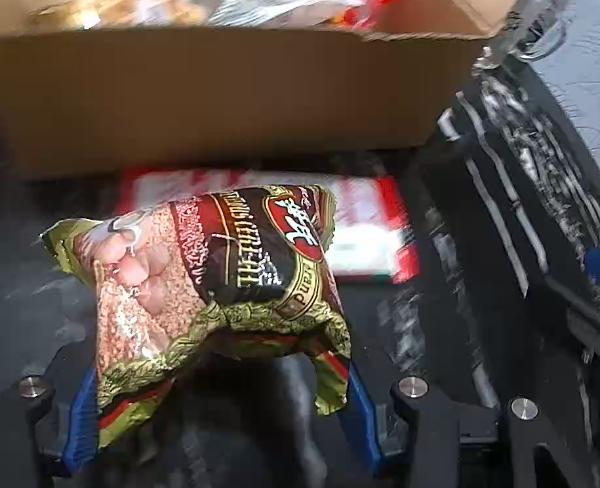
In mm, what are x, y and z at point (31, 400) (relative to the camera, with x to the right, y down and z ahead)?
(-53, 34, 65)

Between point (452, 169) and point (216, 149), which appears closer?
point (216, 149)

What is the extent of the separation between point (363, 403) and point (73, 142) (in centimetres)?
14.7

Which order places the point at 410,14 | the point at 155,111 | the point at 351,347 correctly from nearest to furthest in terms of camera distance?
the point at 351,347 → the point at 155,111 → the point at 410,14

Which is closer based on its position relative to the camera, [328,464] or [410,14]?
[328,464]

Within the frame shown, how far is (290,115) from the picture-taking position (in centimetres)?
17.2

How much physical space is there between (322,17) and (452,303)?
0.171 meters

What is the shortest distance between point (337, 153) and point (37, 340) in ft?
0.579

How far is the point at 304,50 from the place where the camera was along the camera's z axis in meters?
0.136

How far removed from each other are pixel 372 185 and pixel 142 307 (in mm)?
142

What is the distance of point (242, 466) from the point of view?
5.40 inches

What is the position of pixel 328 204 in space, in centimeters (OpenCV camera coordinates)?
(0.9, -1.3, 13.1)

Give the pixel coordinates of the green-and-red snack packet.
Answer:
(214, 284)

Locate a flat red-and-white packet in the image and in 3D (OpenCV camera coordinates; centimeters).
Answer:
[371, 231], at (3.4, -0.6, 19.1)

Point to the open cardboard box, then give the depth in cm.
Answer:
(220,86), 14.2 cm

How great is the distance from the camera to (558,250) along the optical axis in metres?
0.243

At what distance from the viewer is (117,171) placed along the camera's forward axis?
0.570 feet

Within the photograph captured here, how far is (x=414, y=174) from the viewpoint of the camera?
0.757 feet

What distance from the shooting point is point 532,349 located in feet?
0.654

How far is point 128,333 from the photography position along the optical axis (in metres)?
0.093
